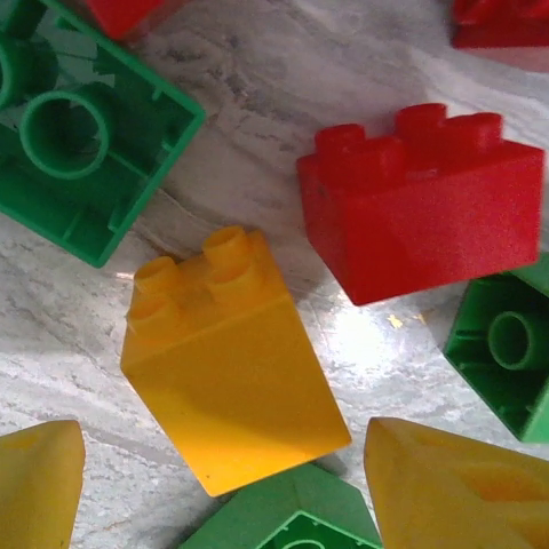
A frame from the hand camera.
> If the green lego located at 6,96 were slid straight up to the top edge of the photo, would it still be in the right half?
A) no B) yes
A)
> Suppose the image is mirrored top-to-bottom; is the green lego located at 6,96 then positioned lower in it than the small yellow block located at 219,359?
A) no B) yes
B)
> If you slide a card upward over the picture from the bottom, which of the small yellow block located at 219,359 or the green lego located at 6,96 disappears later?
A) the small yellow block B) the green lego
B)
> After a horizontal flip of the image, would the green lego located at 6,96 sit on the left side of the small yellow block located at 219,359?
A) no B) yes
A)
